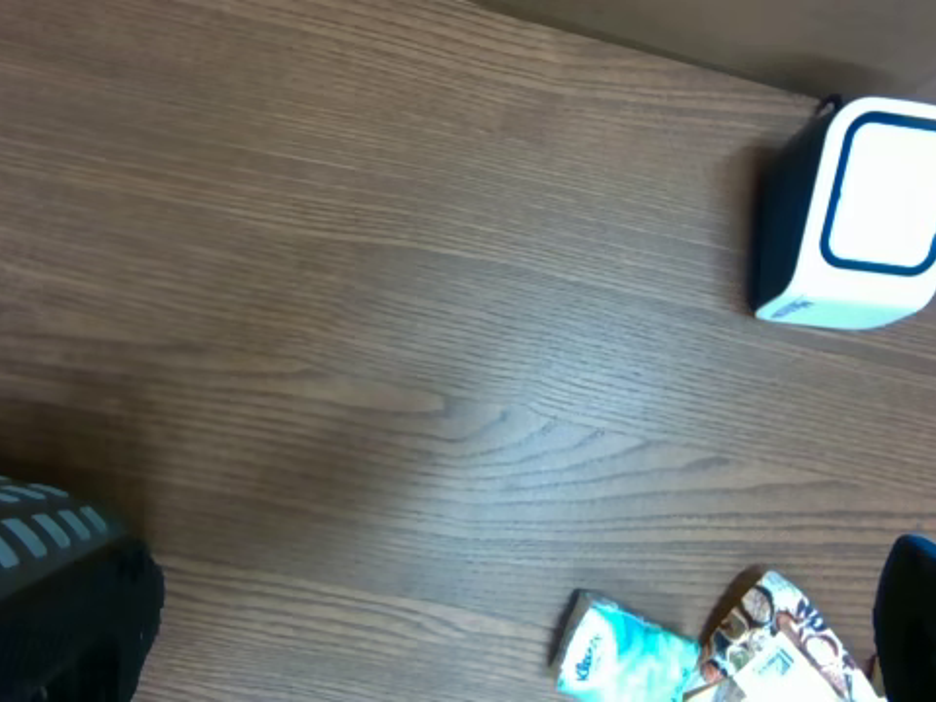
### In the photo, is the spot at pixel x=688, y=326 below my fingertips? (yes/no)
no

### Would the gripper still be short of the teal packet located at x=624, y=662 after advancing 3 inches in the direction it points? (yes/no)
yes

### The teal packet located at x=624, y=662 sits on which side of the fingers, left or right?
right

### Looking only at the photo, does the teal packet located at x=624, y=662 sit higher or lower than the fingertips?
lower

